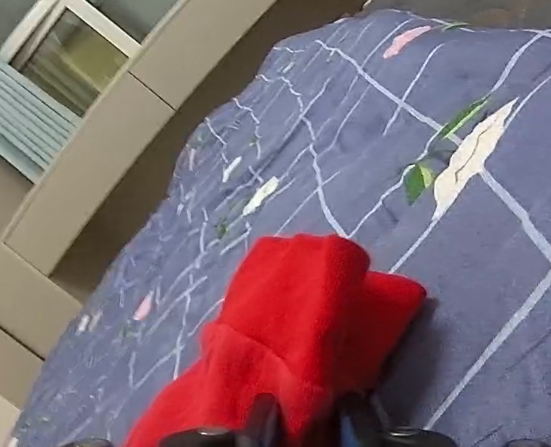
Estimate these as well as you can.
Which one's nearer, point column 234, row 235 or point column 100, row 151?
point column 234, row 235
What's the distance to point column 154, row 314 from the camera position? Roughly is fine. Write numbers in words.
four hundred fifty-two millimetres
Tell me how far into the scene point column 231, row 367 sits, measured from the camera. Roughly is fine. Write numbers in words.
one hundred forty-eight millimetres
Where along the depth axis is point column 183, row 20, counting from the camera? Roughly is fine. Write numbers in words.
one thousand four hundred seventy-two millimetres
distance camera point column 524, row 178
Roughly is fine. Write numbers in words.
one hundred fifty-three millimetres
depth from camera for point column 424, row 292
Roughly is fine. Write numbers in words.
one hundred fifty-five millimetres
